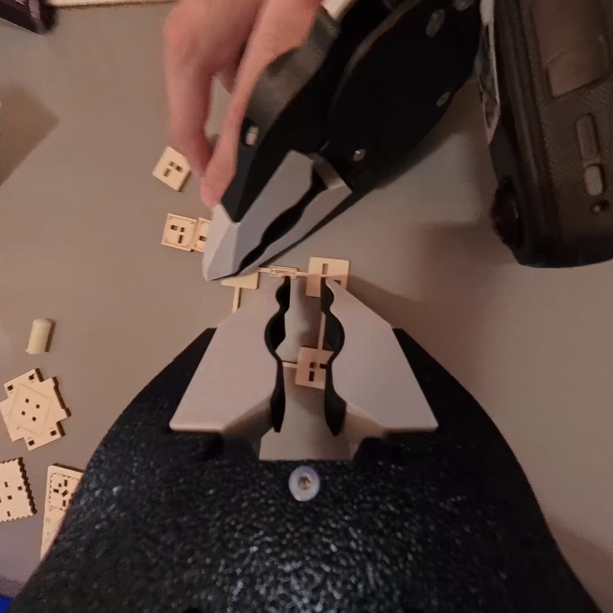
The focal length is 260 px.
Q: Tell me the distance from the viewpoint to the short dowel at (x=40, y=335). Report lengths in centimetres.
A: 19.4 cm
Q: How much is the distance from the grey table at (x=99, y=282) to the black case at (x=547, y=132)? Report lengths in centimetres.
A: 25.3 cm
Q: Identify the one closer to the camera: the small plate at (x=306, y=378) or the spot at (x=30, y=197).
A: the small plate at (x=306, y=378)
